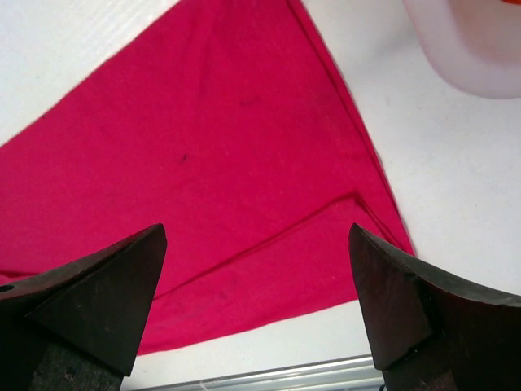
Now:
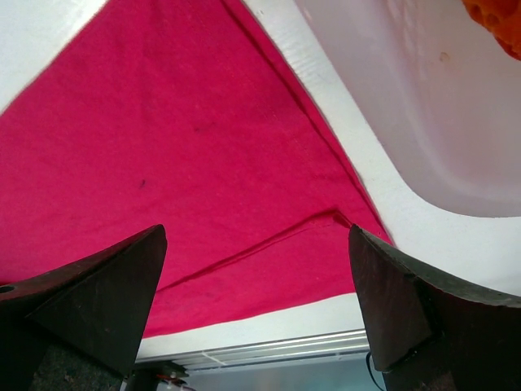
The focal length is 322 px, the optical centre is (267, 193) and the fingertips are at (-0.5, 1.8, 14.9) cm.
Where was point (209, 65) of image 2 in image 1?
[262, 44]
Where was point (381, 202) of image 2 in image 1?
[398, 187]
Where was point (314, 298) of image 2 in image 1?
[329, 303]
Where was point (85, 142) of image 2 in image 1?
[142, 113]
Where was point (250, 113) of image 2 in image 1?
[290, 89]
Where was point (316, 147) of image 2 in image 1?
[343, 124]
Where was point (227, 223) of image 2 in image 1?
[254, 206]
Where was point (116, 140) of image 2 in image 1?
[171, 112]
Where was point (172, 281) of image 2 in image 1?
[188, 276]
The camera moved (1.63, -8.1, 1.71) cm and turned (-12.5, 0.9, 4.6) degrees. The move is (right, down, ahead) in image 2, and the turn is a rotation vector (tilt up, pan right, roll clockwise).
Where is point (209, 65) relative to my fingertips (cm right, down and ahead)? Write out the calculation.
Match in image 1: (262, 44)
Lens distortion: small
Corrected for the turn = (262, 44) rotated by (12.5, -0.9, -4.6) degrees = (239, -51)
Parallax in y = -51 - 65 = -116 px
Pixels from centre = -51 - 193 = -244 px
Depth = (focal length * move down - pixels from centre * move ahead) / parallax = (322 * (-8.1) - (-244) * 1.71) / (-116) = (-2608.2 - (-417.24)) / (-116) = -2190.96 / (-116) = 18.9 cm
Right of the camera = (x - centre x) * depth / focal length = (209 - 267) * 18.9 / 322 = -3.4 cm
Down from the camera = (y - centre y) * depth / focal length = (65 - 193) * 18.9 / 322 = -7.5 cm
Offset = (right, down, depth) - fingertips = (-3.4, -7.5, 18.9) - (-0.5, 1.8, 14.9) = (-2.9, -9.3, 4.0) cm
Would closing now pinch that exact spot? no
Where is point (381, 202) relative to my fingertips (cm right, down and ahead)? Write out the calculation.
Match in image 1: (398, 187)
Lens distortion: small
Corrected for the turn = (398, 187) rotated by (12.5, -0.9, -4.6) degrees = (392, 105)
Parallax in y = 105 - 202 = -97 px
Pixels from centre = 105 - 193 = -88 px
Depth = (focal length * move down - pixels from centre * move ahead) / parallax = (322 * (-8.1) - (-88) * 1.71) / (-97) = (-2608.2 - (-150.48)) / (-97) = -2457.72 / (-97) = 25.3 cm
Right of the camera = (x - centre x) * depth / focal length = (381 - 267) * 25.3 / 322 = 9.0 cm
Down from the camera = (y - centre y) * depth / focal length = (202 - 193) * 25.3 / 322 = 0.7 cm
Offset = (right, down, depth) - fingertips = (9.0, 0.7, 25.3) - (-0.5, 1.8, 14.9) = (9.5, -1.1, 10.4) cm
Would closing now pinch that exact spot? no
